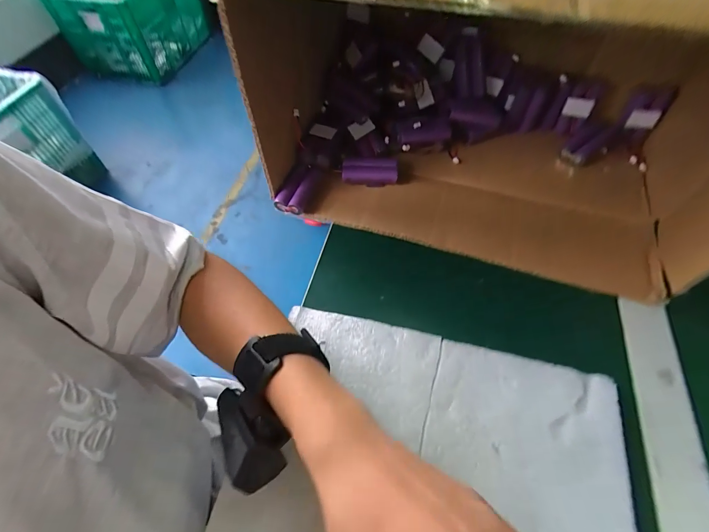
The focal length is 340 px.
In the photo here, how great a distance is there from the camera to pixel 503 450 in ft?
0.844

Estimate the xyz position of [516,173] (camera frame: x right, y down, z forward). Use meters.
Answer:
(0.208, -0.119, 0.439)

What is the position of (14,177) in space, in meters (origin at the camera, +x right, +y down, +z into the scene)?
(-0.174, -0.045, 0.175)

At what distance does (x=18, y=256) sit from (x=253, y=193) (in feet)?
4.382

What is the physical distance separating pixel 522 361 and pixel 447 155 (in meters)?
0.277

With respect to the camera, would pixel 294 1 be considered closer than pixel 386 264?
Yes

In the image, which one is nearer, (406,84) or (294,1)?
(294,1)

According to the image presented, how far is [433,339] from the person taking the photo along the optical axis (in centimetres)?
30.4

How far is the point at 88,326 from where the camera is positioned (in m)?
0.207

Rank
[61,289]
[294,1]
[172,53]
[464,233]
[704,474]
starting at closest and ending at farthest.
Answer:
[61,289], [294,1], [704,474], [464,233], [172,53]

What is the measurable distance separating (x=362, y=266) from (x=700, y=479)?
317 millimetres

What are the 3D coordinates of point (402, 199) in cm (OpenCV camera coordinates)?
(5.6, -7.8, 39.7)

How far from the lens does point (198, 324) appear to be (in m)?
0.290

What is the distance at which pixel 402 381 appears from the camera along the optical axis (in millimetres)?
282

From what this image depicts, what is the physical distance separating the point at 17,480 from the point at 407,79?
47.1cm

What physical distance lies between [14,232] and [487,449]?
1.048 ft

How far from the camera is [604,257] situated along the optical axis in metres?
0.398

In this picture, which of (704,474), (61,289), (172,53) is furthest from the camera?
(172,53)

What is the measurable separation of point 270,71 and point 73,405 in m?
0.345

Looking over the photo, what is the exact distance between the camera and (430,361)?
0.958 ft

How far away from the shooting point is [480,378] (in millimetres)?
285

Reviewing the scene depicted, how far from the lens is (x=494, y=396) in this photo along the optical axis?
278 millimetres

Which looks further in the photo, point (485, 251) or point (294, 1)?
point (485, 251)
